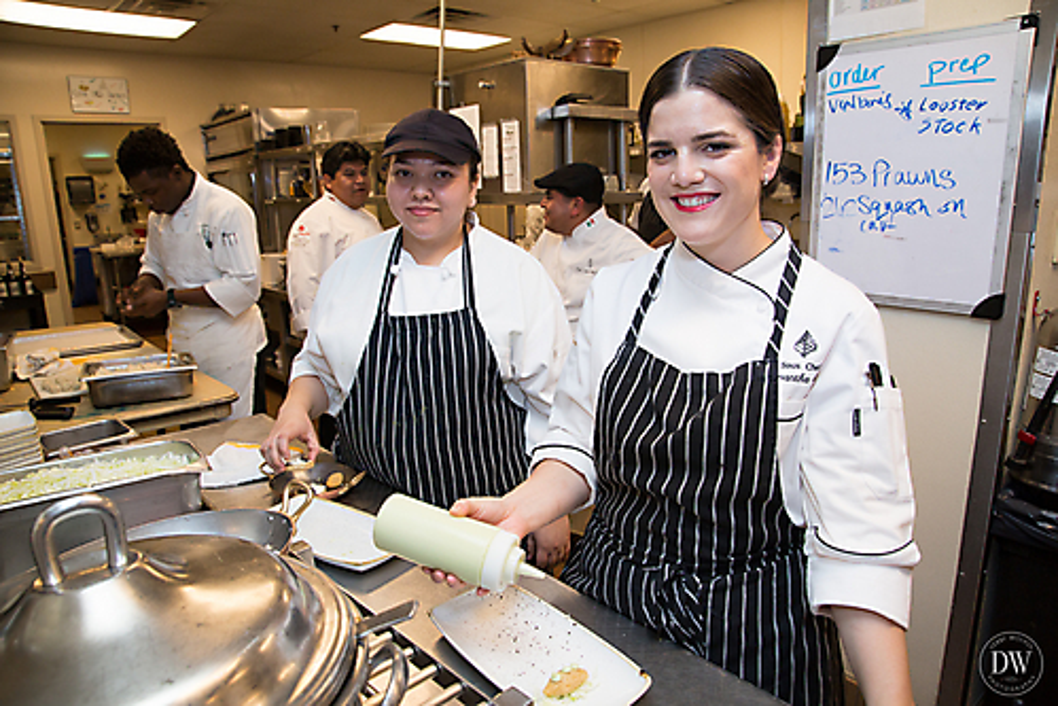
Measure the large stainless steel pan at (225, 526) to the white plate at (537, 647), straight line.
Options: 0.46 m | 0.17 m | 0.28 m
0.46 m
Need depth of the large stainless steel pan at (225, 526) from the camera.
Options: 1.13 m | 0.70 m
1.13 m
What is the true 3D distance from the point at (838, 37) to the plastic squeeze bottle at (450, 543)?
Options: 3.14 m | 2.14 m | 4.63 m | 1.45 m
1.45 m
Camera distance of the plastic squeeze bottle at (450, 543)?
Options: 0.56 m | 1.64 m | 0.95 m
0.95 m
